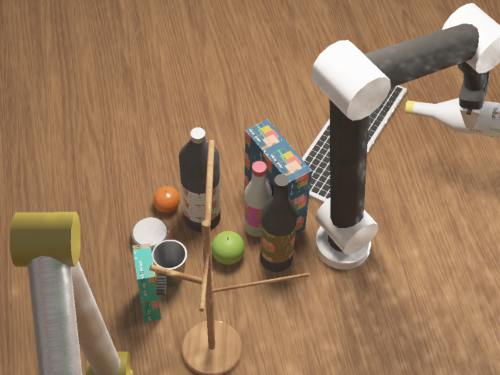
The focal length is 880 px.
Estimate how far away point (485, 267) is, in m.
2.024
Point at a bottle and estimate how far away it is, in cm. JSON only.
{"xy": [278, 228], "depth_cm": 186.2}
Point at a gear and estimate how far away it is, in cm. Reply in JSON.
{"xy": [161, 286], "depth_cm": 165.6}
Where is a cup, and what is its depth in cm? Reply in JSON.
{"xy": [170, 258], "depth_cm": 198.9}
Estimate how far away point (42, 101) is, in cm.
230.0
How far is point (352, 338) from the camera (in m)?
1.914
